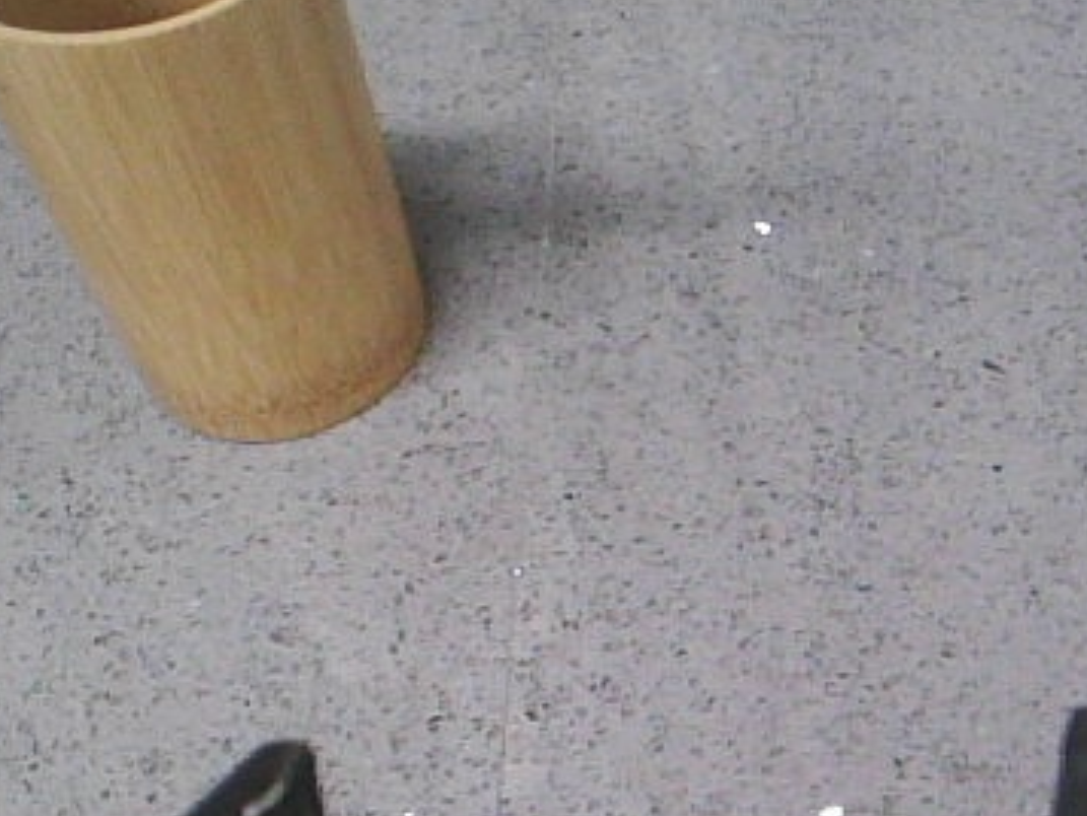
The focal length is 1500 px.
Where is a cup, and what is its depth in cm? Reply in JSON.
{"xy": [190, 120], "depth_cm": 30.4}
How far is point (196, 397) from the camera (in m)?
0.378
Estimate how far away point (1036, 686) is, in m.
0.338
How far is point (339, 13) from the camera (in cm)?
32.4
